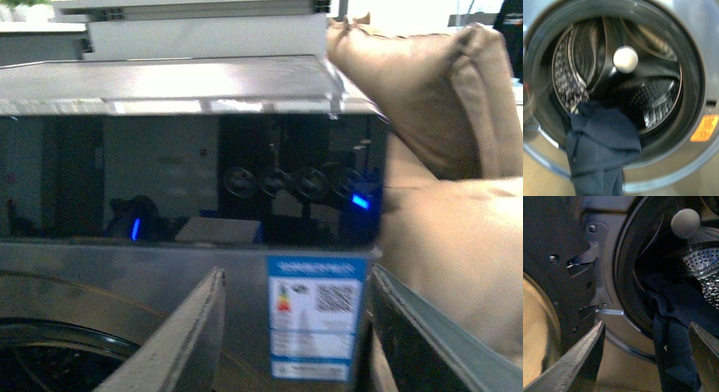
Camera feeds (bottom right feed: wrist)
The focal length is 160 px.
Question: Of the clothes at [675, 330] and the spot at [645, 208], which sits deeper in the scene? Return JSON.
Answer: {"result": "clothes at [675, 330]"}

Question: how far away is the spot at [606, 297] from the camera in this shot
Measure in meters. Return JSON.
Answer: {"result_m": 0.323}

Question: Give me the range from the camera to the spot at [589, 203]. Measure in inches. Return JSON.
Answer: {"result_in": 8.7}

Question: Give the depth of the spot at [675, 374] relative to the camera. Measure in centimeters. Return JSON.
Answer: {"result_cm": 32.4}

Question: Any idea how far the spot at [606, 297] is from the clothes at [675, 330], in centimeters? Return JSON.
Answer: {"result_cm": 16.7}

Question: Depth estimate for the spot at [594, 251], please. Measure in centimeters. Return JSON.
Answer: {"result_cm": 25.8}

